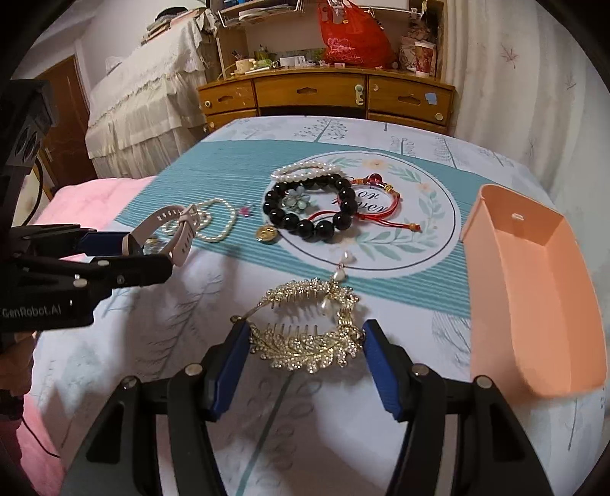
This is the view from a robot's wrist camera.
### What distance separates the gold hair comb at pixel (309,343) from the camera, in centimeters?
11.4

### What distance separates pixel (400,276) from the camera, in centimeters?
15.8

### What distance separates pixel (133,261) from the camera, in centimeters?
10.5

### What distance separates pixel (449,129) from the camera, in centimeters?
67.8

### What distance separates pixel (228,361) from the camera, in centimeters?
8.1

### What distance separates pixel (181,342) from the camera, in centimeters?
13.9

